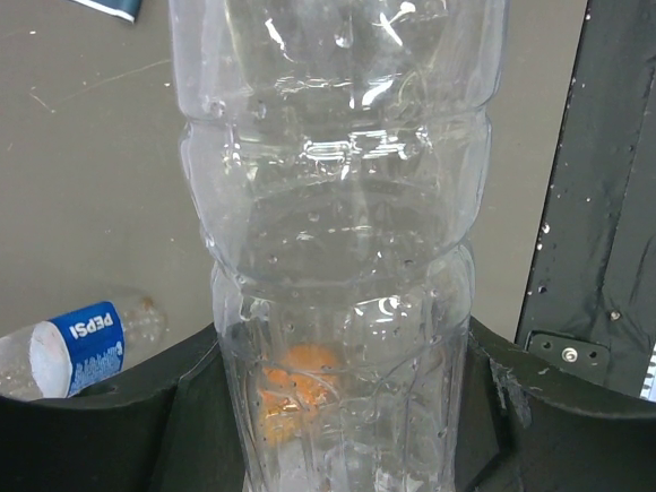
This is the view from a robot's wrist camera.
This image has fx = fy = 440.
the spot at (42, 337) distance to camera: 373 mm
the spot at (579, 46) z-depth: 376 mm
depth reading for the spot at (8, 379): 336 mm
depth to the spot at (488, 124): 401 mm
